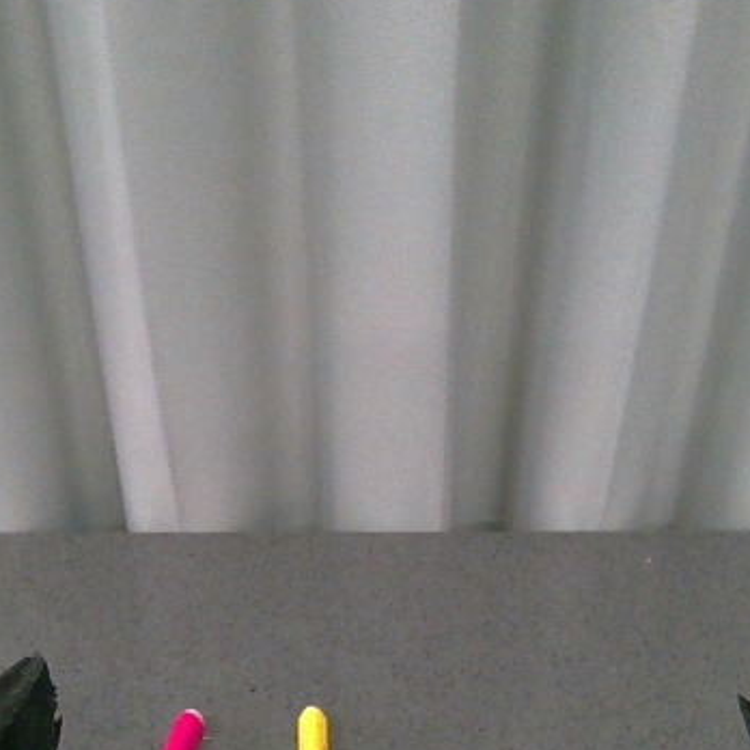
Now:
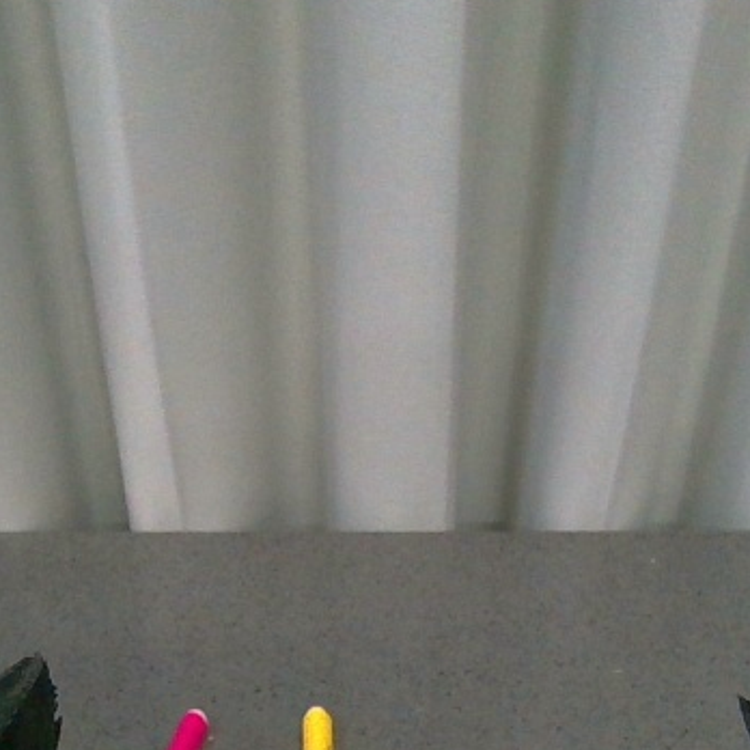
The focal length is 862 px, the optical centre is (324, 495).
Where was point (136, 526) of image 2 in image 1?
[133, 527]
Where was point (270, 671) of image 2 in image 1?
[266, 671]
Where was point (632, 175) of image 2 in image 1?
[626, 176]
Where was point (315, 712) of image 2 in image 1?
[311, 711]
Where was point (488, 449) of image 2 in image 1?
[483, 449]
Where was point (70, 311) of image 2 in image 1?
[66, 312]
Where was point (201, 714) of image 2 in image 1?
[197, 714]
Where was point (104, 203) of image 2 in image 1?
[100, 205]
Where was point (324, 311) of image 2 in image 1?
[319, 312]
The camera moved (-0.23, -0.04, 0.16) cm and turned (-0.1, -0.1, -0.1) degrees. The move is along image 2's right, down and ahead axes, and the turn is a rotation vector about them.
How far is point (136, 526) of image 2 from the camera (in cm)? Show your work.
Same point in image 1: (133, 527)
Lens distortion: small
Without the rotation = (133, 527) rotated by (0.1, 0.1, 0.1) degrees = (135, 525)
Disparity in x = 135 - 136 = -1 px, too small to triangulate
Depth: about 67.5 cm
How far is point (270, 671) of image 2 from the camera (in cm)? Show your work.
Same point in image 1: (266, 671)
Lens distortion: small
Without the rotation = (266, 671) rotated by (0.1, 0.1, 0.1) degrees = (267, 669)
Disparity in x = 267 - 270 = -3 px, too small to triangulate
Depth: about 51.4 cm
